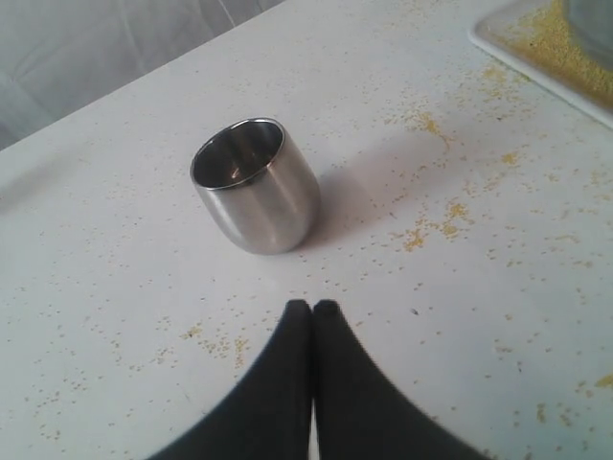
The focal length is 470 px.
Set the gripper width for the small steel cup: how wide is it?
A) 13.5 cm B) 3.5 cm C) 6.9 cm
C
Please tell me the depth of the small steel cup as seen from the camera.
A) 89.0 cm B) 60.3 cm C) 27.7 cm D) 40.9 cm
C
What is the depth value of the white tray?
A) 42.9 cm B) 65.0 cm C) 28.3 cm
A
